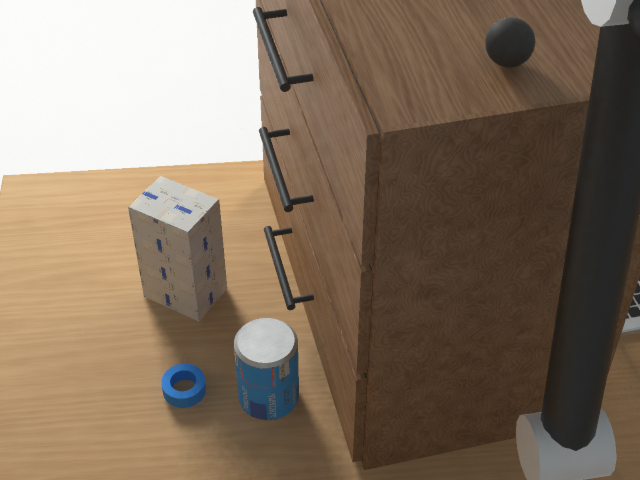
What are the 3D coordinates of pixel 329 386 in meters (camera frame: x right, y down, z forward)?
(0.012, 0.179, 1.280)

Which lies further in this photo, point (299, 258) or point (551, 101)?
point (299, 258)

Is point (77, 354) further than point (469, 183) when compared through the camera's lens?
Yes

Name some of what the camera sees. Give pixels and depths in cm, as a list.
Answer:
- ball (510, 42): 88.5 cm
- box (179, 247): 127.9 cm

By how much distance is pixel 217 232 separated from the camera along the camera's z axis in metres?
1.320

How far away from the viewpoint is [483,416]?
1191 mm

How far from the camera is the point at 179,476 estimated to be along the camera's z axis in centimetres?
120.4

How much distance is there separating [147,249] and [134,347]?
0.421ft

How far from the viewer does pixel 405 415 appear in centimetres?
115.1

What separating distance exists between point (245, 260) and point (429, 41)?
57.9 cm

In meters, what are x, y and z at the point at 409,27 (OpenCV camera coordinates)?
(0.082, -0.195, 0.960)

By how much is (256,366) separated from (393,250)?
0.297 metres

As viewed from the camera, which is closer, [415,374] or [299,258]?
[415,374]

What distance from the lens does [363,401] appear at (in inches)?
44.40

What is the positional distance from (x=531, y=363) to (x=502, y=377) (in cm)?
3.5

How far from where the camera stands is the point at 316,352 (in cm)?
133.2

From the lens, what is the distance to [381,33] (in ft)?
3.126

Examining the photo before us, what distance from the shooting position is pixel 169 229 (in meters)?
1.265
